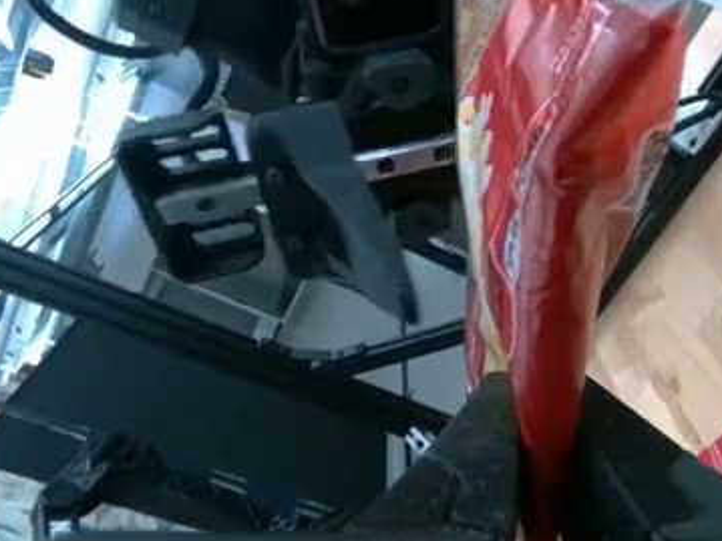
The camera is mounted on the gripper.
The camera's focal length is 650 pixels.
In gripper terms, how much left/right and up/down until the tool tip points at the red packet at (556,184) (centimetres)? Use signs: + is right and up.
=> 0.1, 4.0
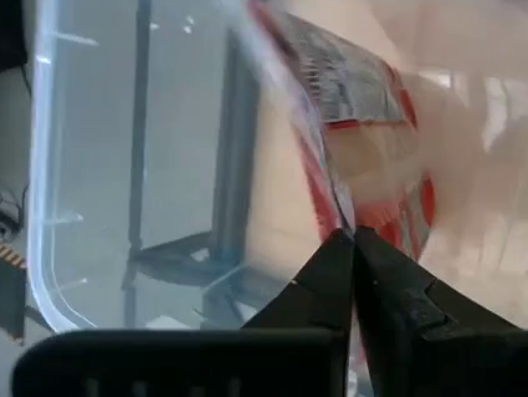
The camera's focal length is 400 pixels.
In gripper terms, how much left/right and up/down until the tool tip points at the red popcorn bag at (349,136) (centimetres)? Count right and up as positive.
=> -0.2, 2.7
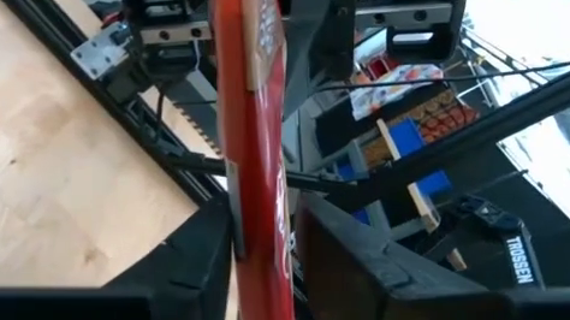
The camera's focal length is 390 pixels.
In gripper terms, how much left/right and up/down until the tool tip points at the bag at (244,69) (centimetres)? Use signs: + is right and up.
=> -0.7, 4.2
